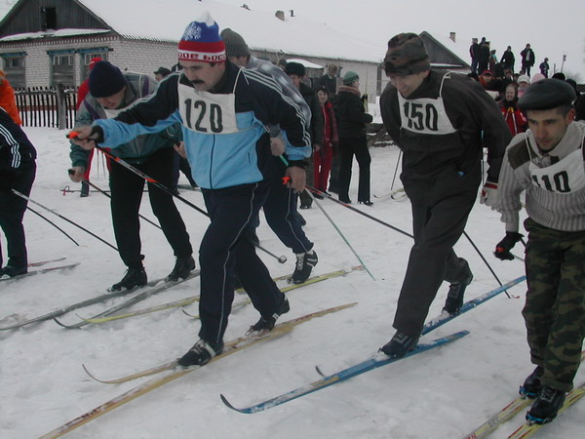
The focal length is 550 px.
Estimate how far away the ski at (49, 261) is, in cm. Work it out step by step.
Opposite edges: (27, 265), (66, 259)
Physical span ≈ 36.4 cm
Span in the image = sqrt((66 - 27)^2 + (265 - 259)^2) = 39 px
Distance from the camera = focal length * physical span / span in the image = 550 * 36.4 / 39 = 513.3 cm
